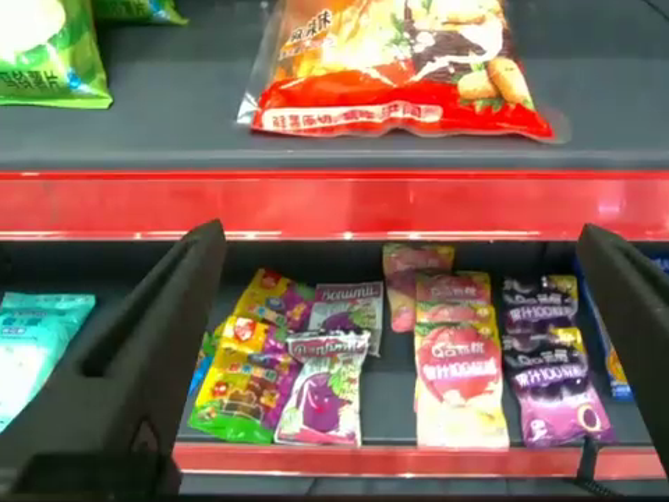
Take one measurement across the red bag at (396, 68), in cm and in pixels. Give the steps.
Actual size ~ 15.2 cm
Opposite edges: (266, 65), (522, 71)
Size in pixels = sqrt((522 - 266)**2 + (71 - 65)**2) = 256 px
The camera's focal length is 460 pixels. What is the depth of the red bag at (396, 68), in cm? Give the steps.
Depth = focal length * actual size / size in pixels = 460 * 15.2 / 256 = 27.3 cm
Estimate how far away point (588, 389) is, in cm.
58.7
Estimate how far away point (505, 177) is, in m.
0.252
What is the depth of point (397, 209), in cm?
25.8
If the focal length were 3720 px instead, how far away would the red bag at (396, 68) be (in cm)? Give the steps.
Depth = focal length * actual size / size in pixels = 3720 * 15.2 / 256 = 220.9 cm
